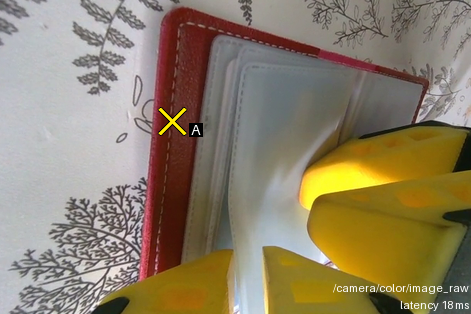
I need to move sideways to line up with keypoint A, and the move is 2.0 cm left.
